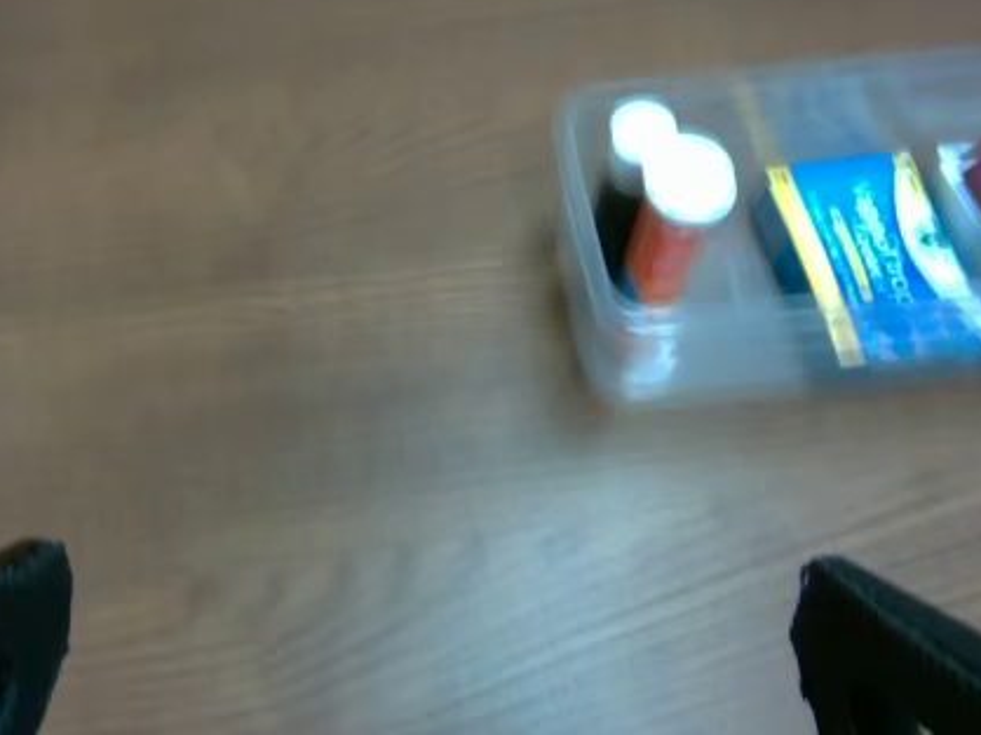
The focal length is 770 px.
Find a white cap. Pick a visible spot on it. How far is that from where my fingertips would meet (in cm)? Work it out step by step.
Where the fingertips would meet: pixel (422, 584), depth ≈ 9.5 cm
White cap: pixel (686, 167), depth ≈ 29.1 cm
Ahead = object depth - fingertip depth = 29.1 - 9.5 = 19.6 cm
Right of the fingertips ≈ 9.9 cm
Down from the fingertips ≈ -9.0 cm
Straight-line distance = √(ahead² + right² + down²) = √(19.6² + 9.9² + (-9.0)²) = 23.7 cm
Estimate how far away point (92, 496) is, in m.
0.378
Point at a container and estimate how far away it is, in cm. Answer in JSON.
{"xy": [738, 344], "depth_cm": 32.0}
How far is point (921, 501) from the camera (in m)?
0.362
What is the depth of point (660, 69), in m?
0.511
